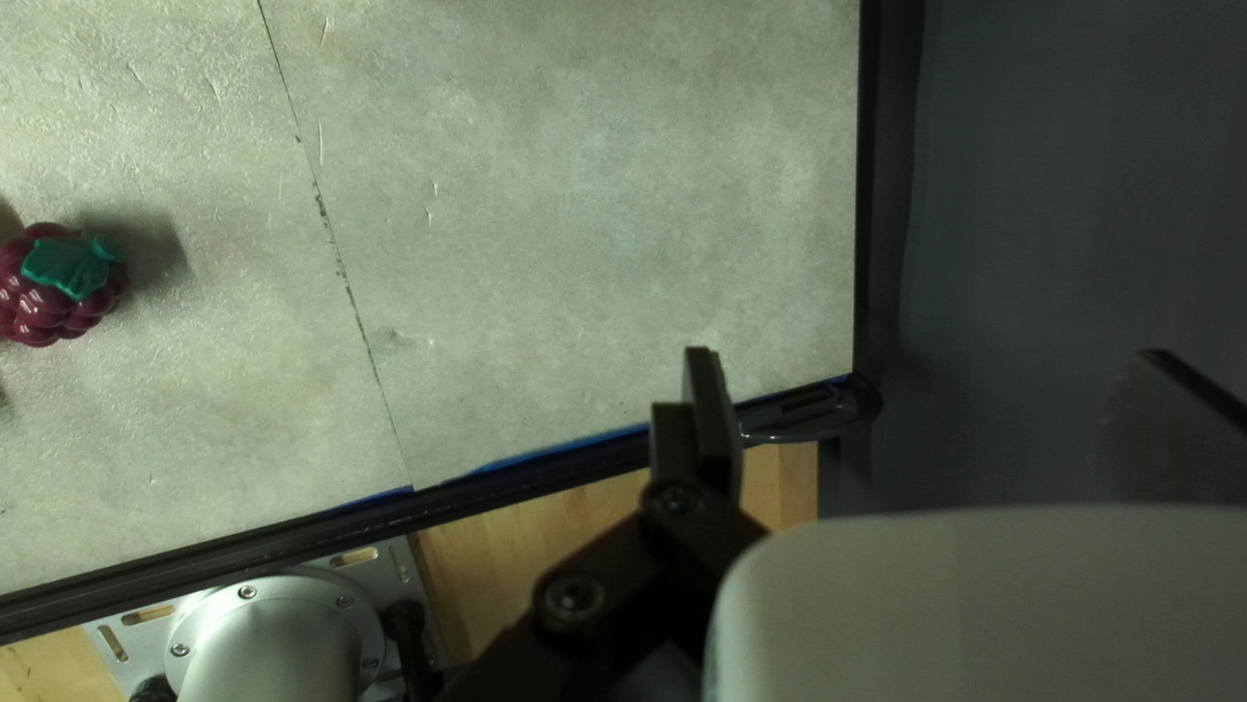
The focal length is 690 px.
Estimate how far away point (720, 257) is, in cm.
42.6
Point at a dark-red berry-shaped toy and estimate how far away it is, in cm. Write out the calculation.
Location: (62, 266)
Opposite edges: (63, 227), (63, 338)
Span in the image = 338 - 227 = 111 px
Physical span ≈ 5.0 cm
Distance from the camera = focal length × physical span / span in the image = 690 × 5.0 / 111 = 31.1 cm
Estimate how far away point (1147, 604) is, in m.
0.069
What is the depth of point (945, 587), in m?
0.072
